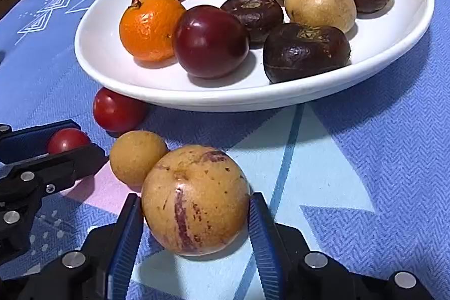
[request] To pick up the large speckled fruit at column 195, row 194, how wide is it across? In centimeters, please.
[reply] 4.1 centimeters
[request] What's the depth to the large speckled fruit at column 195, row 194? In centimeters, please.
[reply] 10.6 centimeters
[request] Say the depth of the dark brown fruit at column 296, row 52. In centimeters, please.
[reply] 12.9 centimeters
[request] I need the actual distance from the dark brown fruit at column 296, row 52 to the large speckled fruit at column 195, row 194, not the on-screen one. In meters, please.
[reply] 0.075 meters
